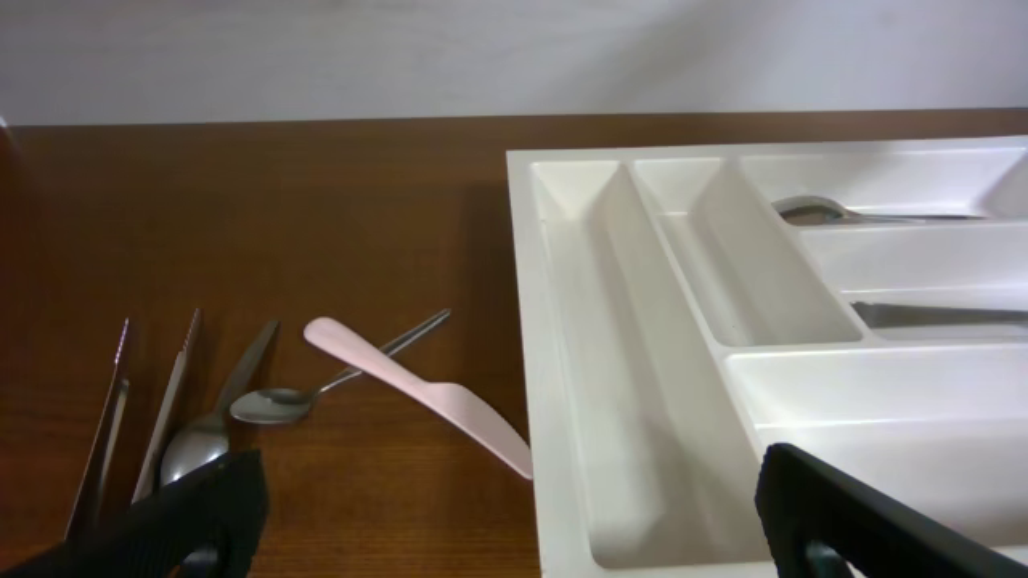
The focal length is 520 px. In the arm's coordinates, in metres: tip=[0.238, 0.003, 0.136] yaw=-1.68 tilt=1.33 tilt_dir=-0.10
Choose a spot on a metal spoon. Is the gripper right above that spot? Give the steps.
Metal spoon: at (277, 407)
Spot straight below the gripper: below the picture
Gap right in the picture ≈ -0.128 m
Gap up in the picture ≈ 0.122 m
Picture right, in the arm's axes = (cos(yaw), sin(yaw)) = (cos(-1.68), sin(-1.68)) = (-0.109, -0.994)
Picture up, in the arm's axes = (-sin(yaw), cos(yaw)) = (0.994, -0.109)
Move = gap right × picture right + gap up × picture up = -0.128 × (-0.109, -0.994) + 0.122 × (0.994, -0.109) = (0.135, 0.114) m
New position = tip + move = (0.238, 0.003) + (0.135, 0.114) = (0.373, 0.117) m
Length of the move = √(0.135² + 0.114²) = 0.177 m
Lined up (within 0.02 m)? 0.177 ≥ 0.02, so no
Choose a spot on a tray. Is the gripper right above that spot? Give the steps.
Tray: at (704, 354)
Spot straight below the gripper: below the picture
Gap right in the picture ≈ 0.094 m
Gap up in the picture ≈ 0.129 m
Picture right, in the arm's axes = (cos(yaw), sin(yaw)) = (cos(-1.68), sin(-1.68)) = (-0.109, -0.994)
Picture up, in the arm's axes = (-sin(yaw), cos(yaw)) = (0.994, -0.109)
Move = gap right × picture right + gap up × picture up = 0.094 × (-0.109, -0.994) + 0.129 × (0.994, -0.109) = (0.118, -0.107) m
New position = tip + move = (0.238, 0.003) + (0.118, -0.107) = (0.356, -0.104) m
Length of the move = √(0.118² + (-0.107)²) = 0.159 m
Lined up (within 0.02 m)? 0.159 ≥ 0.02, so no
